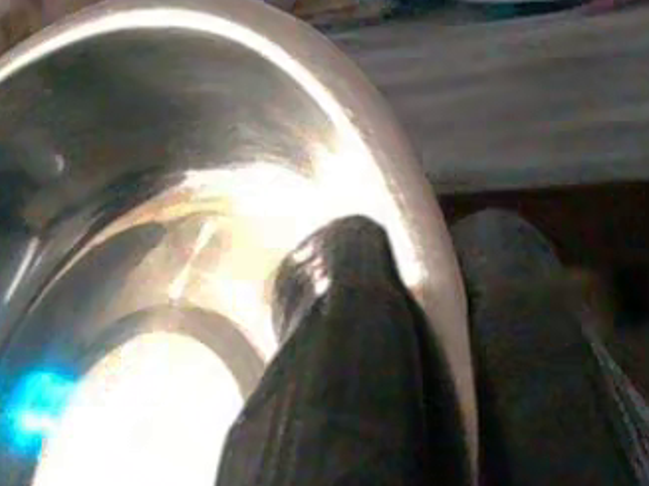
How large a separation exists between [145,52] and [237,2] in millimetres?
23

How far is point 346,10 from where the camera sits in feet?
3.13

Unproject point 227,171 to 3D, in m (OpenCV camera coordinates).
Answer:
(-0.018, -0.013, 0.150)

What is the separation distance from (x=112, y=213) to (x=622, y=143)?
405 mm

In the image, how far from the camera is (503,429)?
2.49 inches

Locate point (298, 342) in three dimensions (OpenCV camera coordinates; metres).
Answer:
(-0.002, 0.009, 0.074)

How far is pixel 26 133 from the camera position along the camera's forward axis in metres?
0.16

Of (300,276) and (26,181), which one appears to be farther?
(26,181)

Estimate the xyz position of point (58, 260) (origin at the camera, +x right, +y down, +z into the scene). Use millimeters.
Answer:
(-57, 4, 175)

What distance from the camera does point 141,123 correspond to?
0.15m

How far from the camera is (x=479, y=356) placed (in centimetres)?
7.1

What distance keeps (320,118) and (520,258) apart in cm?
3.5

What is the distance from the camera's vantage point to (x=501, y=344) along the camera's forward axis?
0.07 meters

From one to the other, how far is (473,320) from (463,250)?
0.040 ft

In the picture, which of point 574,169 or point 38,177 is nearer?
point 38,177

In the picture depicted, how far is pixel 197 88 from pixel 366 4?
85.3 centimetres

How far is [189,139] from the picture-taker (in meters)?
0.15

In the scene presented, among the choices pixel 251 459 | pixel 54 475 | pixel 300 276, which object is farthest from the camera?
pixel 54 475

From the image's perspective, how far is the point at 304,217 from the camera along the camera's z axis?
134 mm

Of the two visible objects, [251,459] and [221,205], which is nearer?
[251,459]

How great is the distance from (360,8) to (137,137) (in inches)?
32.85

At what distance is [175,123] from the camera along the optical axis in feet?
0.49

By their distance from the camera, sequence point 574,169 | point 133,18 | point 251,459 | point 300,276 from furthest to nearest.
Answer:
point 574,169
point 133,18
point 300,276
point 251,459
